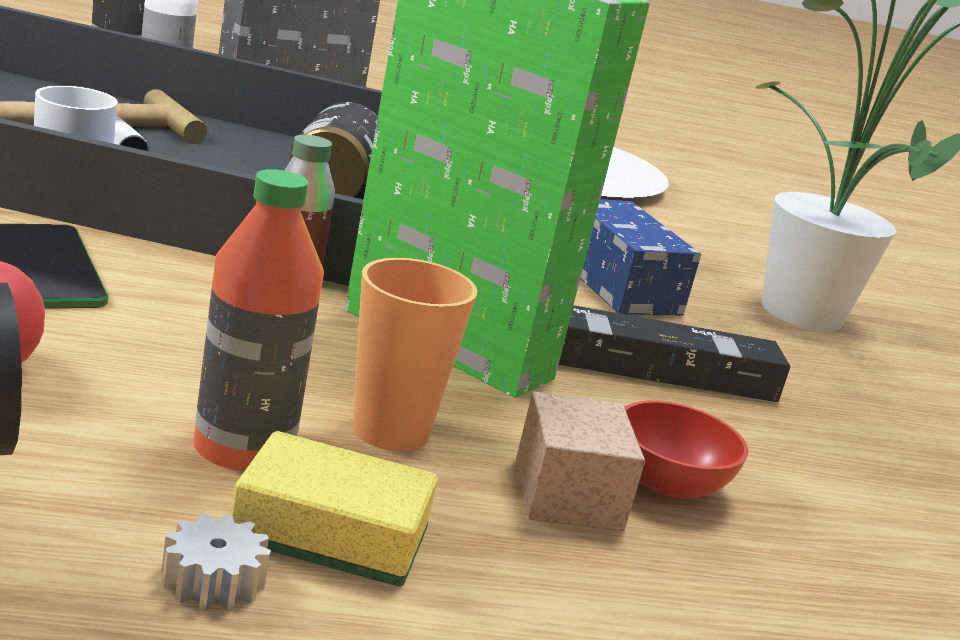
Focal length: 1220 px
i need the depth for the bottle at (259, 326)
Answer in centimeters. Round it.
71
Can you estimate how far the gear at (215, 562) is from pixel (894, 18) in centimeters? Round it.
355
Find which of the box at (578, 462) and the gear at (215, 562) lies farther from the camera.
box
Give the 3D distance separating the bottle at (259, 326) and the box at (578, 462). Answer in centimeters. Round it.
21
From the camera's point of view, how much farther is pixel (247, 162) than pixel (12, 434) in centimeters? Round it.
71
From pixel (165, 505), how far is pixel (247, 162) in centimeters? Round it.
65
For this photo, is pixel (240, 81) or pixel (165, 505) closer to the camera?
pixel (165, 505)
